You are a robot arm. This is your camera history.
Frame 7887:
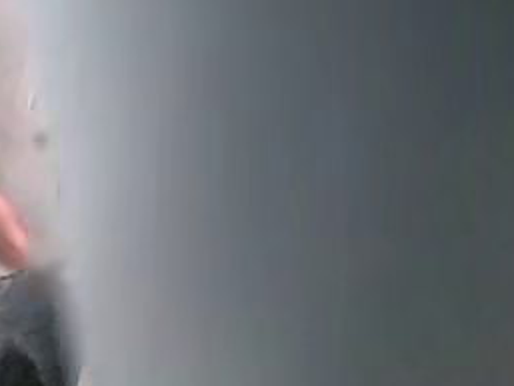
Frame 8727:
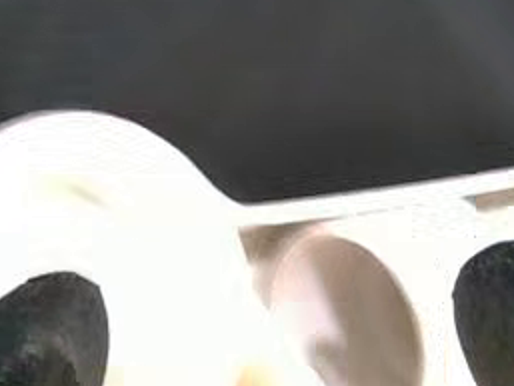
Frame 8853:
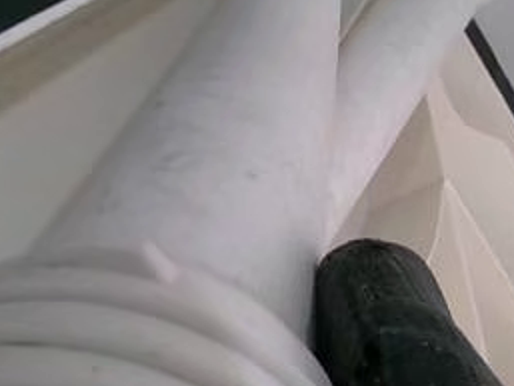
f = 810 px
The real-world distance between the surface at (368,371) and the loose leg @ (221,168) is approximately 32 millimeters.
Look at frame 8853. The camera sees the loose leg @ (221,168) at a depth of 93 millimeters.
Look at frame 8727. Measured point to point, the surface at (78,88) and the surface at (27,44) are 14 millimeters apart.
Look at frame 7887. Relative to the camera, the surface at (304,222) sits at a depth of 54 millimeters.
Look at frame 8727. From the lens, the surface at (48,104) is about 167 millimeters away.
